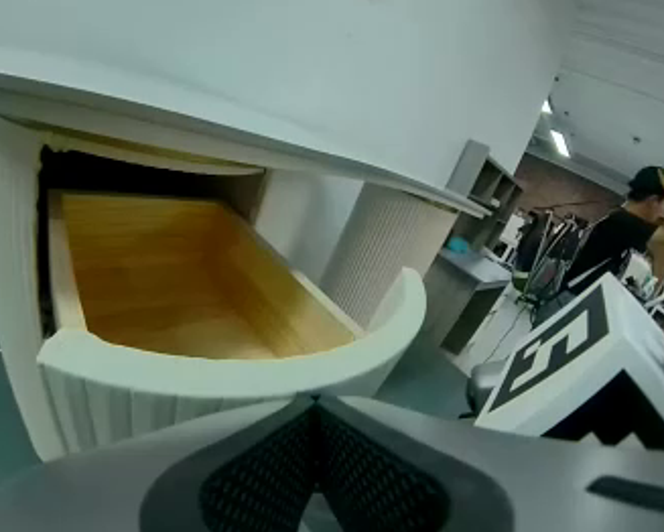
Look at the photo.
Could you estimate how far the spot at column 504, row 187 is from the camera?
The depth is 1815 mm.
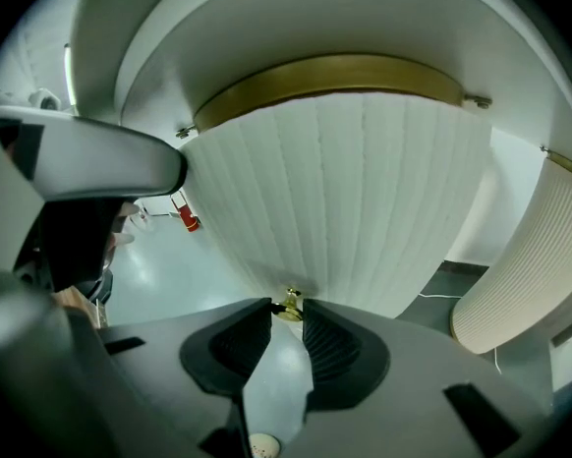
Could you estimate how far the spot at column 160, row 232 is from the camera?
The depth is 1712 mm.
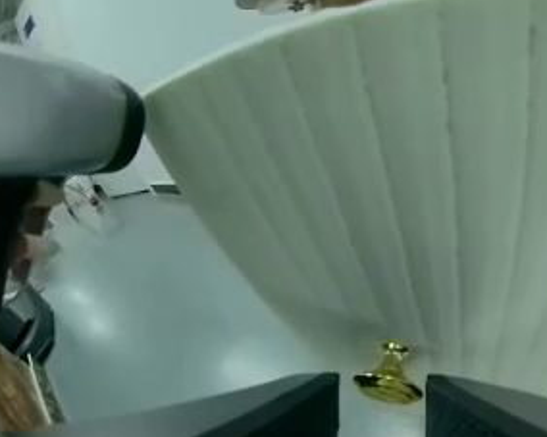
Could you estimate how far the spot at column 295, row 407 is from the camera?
The depth is 81 mm.
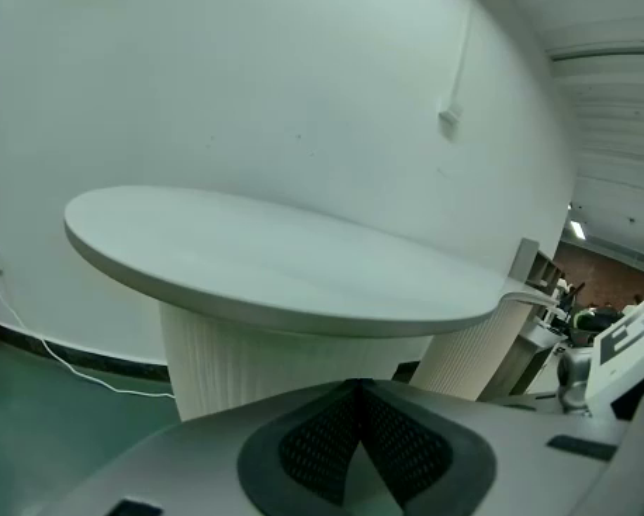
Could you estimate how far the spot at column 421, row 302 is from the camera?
The depth is 104 mm.
